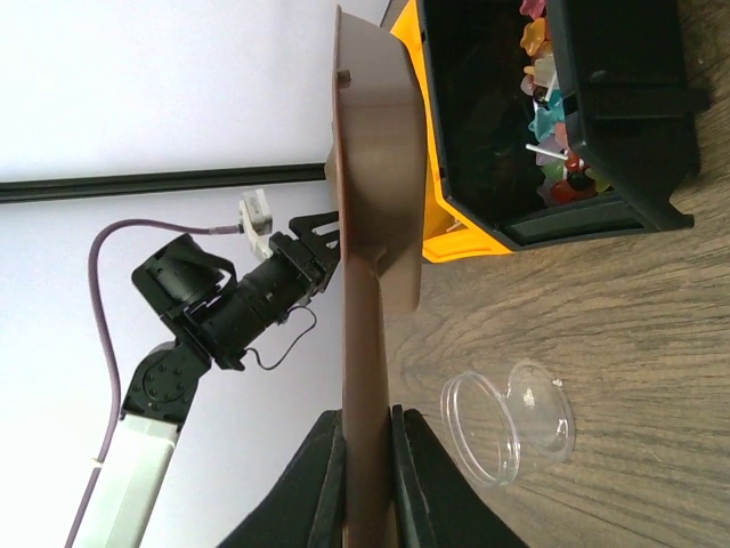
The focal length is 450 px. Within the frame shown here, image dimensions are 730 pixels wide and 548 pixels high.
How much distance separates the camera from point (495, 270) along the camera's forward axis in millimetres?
382

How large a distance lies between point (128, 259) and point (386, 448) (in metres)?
0.862

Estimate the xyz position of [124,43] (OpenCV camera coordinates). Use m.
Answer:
(-0.288, -0.278, 0.533)

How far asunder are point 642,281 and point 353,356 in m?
0.222

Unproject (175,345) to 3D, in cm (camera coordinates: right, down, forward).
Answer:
(-18.1, 6.9, 42.6)

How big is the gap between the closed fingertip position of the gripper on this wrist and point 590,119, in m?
0.154

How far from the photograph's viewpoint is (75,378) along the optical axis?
0.754 metres

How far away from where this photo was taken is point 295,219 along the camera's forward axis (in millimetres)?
463

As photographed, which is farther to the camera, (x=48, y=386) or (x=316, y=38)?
(x=48, y=386)

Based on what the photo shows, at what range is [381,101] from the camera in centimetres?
11.3

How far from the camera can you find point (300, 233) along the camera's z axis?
0.460 m

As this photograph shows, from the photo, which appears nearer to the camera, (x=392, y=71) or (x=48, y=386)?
(x=392, y=71)

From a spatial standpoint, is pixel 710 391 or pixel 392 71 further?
pixel 710 391

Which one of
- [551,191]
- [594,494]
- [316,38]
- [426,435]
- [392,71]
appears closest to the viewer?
[426,435]

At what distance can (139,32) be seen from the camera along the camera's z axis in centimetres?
52.0

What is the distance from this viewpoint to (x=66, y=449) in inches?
28.54

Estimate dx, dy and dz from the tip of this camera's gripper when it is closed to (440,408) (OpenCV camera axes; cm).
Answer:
(8.9, 12.1, 42.0)

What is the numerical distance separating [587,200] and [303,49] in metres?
0.509

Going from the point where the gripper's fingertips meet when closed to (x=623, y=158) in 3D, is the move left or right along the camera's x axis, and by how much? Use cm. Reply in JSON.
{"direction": "right", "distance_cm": 10.8}

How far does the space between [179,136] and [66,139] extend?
16.7 centimetres

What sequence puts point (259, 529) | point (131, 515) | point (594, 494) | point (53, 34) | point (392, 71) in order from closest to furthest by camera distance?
point (259, 529) → point (392, 71) → point (594, 494) → point (131, 515) → point (53, 34)

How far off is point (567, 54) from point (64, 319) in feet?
2.829

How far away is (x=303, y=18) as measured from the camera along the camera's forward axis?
0.551 meters

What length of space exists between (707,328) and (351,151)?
0.684 ft

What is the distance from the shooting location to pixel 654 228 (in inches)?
7.86

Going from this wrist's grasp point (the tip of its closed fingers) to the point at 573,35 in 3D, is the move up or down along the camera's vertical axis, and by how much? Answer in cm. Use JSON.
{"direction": "up", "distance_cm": 13.0}

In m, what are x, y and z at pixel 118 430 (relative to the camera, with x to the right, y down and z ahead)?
(-0.225, 0.144, 0.405)
